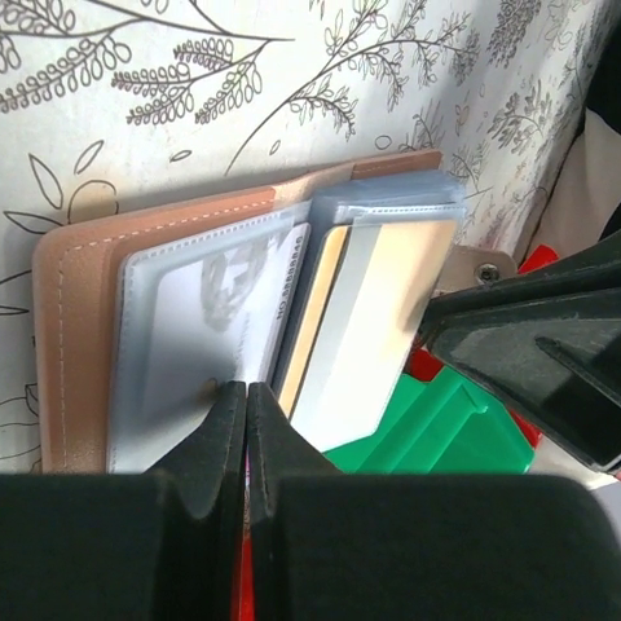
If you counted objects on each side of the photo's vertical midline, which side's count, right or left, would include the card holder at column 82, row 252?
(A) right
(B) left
(B)
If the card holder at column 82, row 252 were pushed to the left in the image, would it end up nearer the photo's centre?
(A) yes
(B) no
(B)
